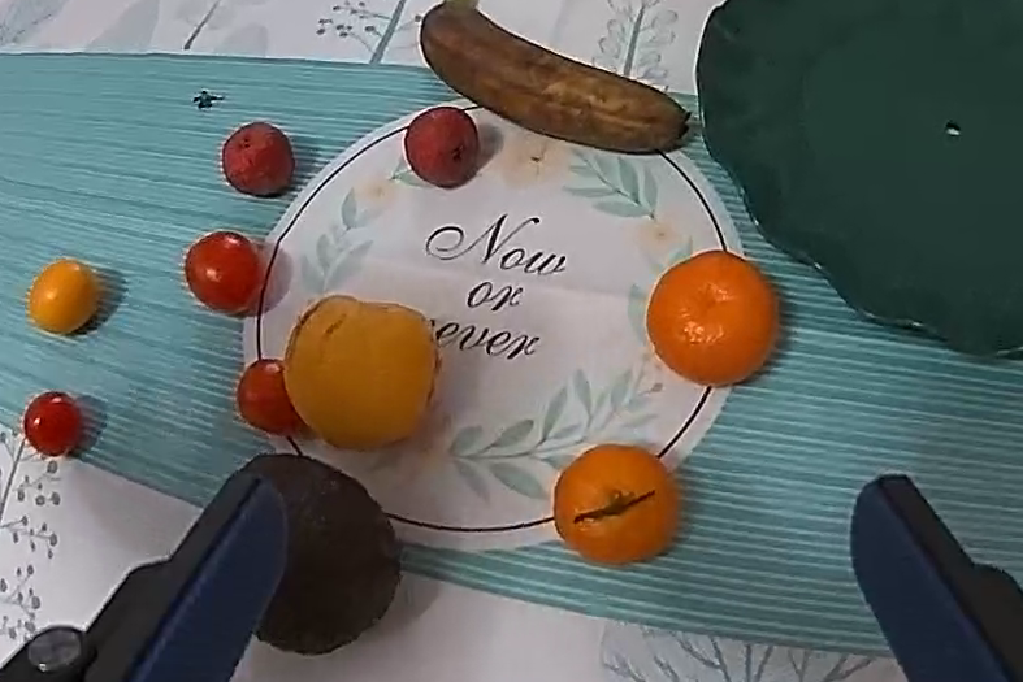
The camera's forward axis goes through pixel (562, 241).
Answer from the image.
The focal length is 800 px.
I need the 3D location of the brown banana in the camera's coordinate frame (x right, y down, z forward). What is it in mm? (0, -68, 325)
